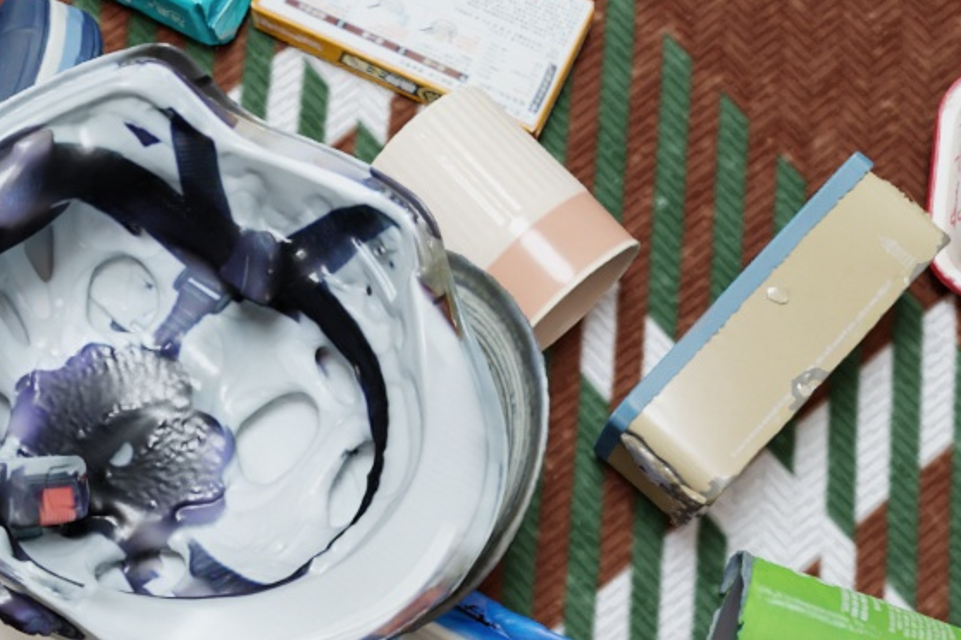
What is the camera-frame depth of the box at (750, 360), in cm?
71.1
